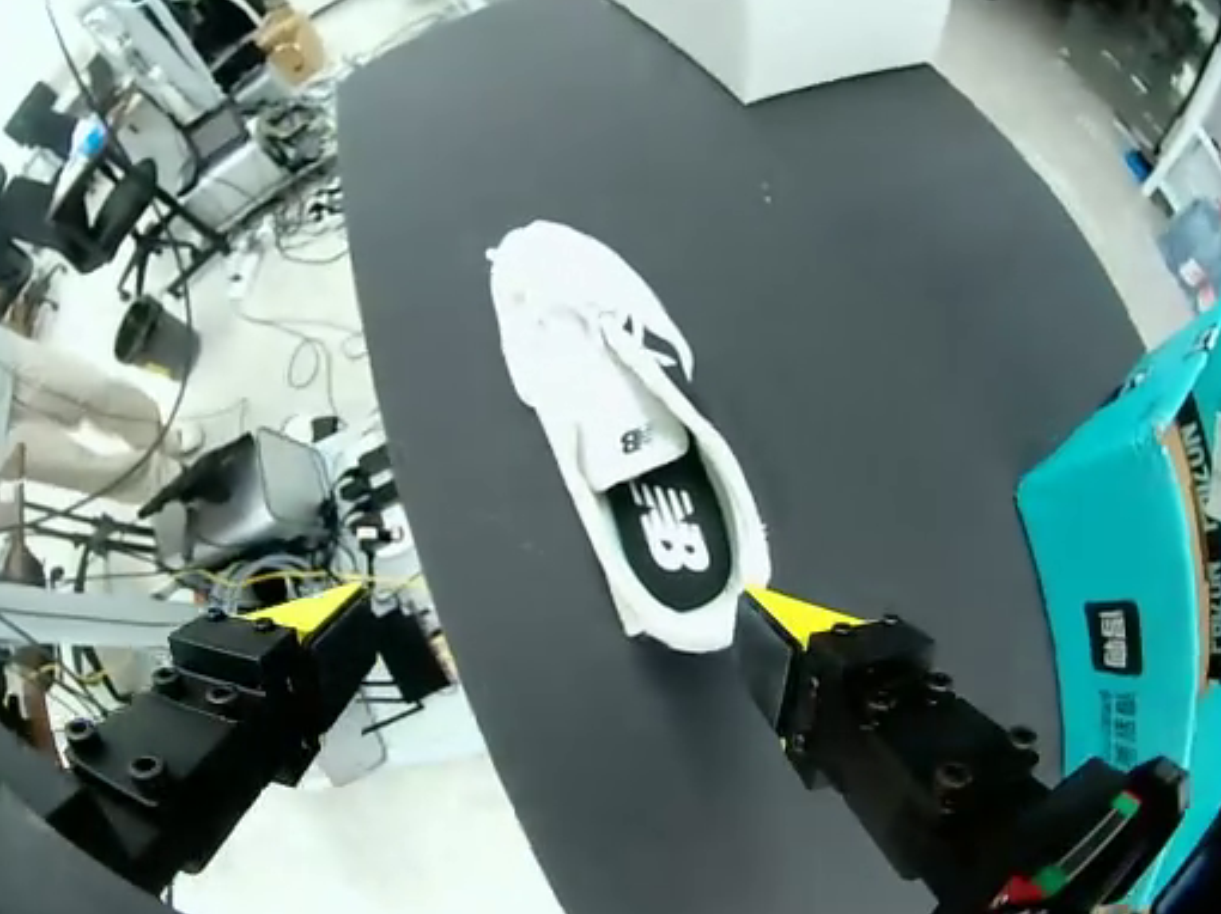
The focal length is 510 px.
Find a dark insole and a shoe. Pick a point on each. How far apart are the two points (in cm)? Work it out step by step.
Dark insole: pixel (666, 510), depth ~ 26.8 cm
Shoe: pixel (597, 360), depth ~ 26.6 cm
Offset across the image ~ 9.0 cm
Depth offset = 26.8 - 26.6 = 0.2 cm
Straight-line distance = sqrt(offset across the image**2 + depth offset**2) = sqrt(9.0**2 + 0.2**2) = 9.0 cm
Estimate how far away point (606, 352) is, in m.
0.265
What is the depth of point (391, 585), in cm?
100.0
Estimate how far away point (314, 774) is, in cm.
70.0
